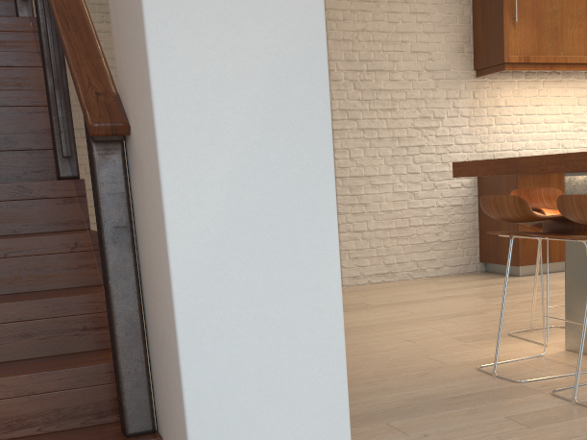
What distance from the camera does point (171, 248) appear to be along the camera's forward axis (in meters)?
2.07

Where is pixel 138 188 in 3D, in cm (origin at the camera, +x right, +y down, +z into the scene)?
(-41, -8, 233)

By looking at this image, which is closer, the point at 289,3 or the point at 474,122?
the point at 289,3

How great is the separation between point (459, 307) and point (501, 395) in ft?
7.44

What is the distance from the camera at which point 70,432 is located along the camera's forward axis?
2.54 metres

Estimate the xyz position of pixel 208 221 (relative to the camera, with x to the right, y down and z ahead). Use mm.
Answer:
(-204, 7, 2095)

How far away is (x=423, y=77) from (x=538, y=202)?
115 inches

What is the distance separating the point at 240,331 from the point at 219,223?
10.9 inches

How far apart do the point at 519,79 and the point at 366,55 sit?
1465 millimetres

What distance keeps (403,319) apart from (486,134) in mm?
2772

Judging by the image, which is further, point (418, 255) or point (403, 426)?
point (418, 255)

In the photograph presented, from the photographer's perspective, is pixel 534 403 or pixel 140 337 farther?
pixel 534 403

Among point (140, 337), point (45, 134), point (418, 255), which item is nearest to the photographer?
point (140, 337)

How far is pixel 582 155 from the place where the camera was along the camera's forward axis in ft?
10.3

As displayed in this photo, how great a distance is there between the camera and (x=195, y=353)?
209cm

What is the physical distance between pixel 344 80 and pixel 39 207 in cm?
399

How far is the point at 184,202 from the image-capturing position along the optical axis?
6.81ft

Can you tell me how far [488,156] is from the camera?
735 centimetres

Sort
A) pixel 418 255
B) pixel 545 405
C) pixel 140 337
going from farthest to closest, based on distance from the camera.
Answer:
pixel 418 255 > pixel 545 405 > pixel 140 337

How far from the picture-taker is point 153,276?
2.28m

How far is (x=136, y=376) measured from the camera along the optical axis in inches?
96.1

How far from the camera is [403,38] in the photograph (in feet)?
23.1

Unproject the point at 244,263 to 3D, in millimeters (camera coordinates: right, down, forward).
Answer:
(-122, 111, 2129)
